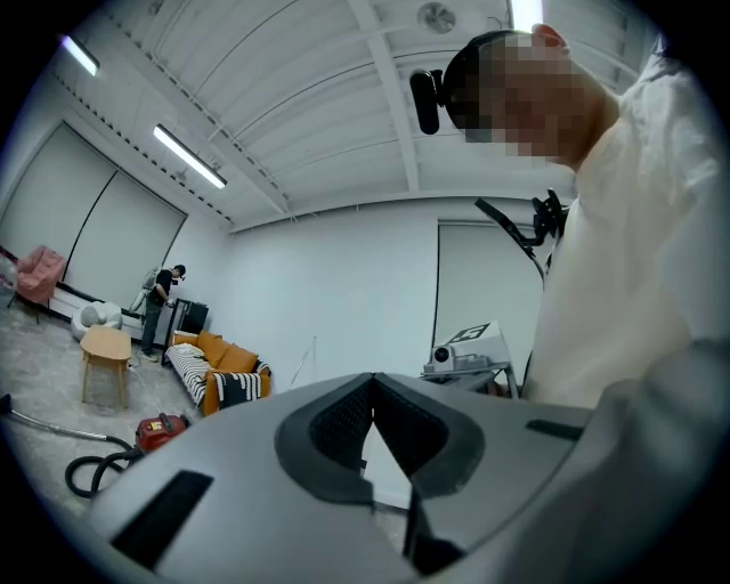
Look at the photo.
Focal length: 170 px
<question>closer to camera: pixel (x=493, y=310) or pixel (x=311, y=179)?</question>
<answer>pixel (x=493, y=310)</answer>
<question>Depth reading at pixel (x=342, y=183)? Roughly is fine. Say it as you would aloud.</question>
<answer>one hundred ninety-five centimetres</answer>
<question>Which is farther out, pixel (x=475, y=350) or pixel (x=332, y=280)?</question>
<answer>pixel (x=332, y=280)</answer>
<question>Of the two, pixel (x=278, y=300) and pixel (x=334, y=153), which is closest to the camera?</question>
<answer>pixel (x=334, y=153)</answer>
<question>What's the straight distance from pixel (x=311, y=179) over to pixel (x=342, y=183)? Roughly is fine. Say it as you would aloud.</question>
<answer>forty-one centimetres</answer>
